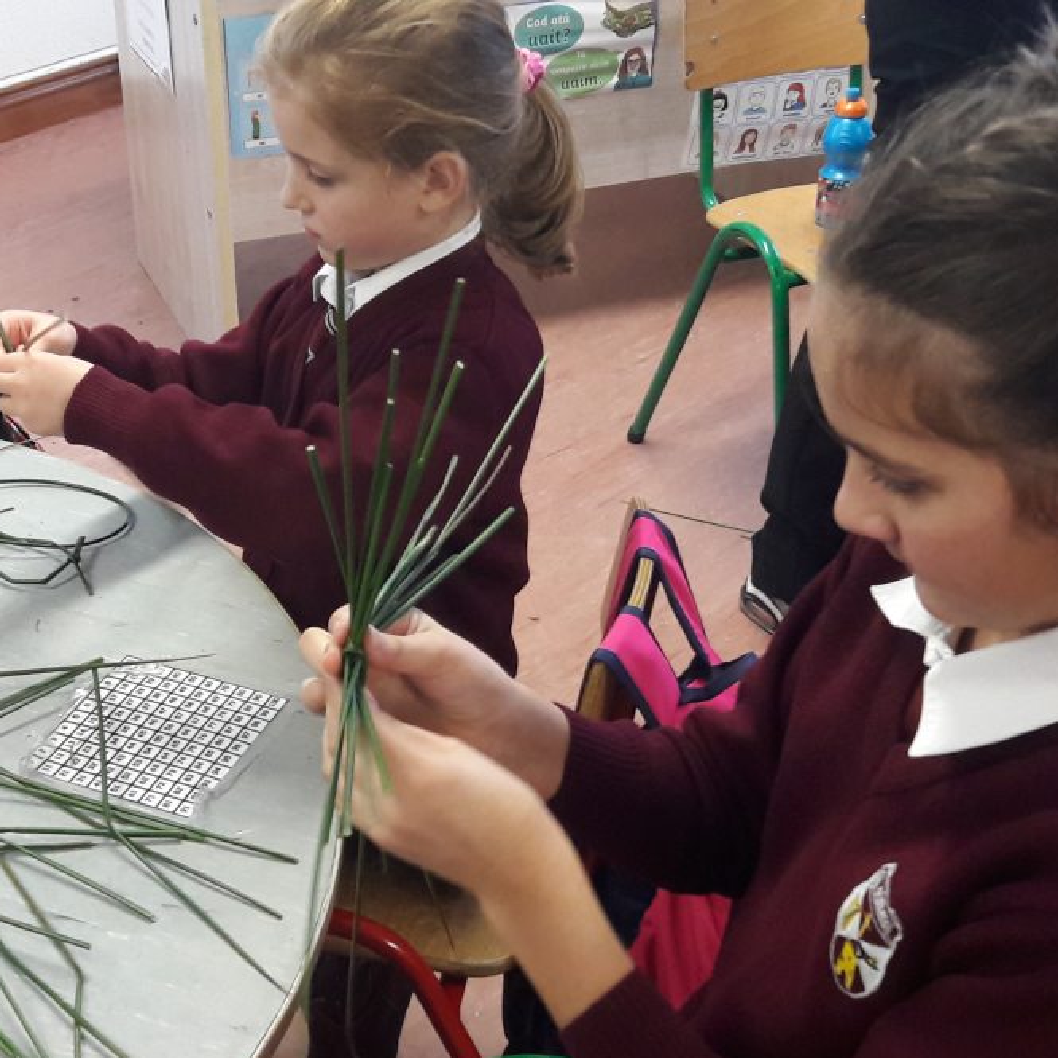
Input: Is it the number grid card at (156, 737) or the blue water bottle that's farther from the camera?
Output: blue water bottle
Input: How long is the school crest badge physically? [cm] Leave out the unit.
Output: 7
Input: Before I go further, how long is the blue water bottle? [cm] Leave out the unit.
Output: 15
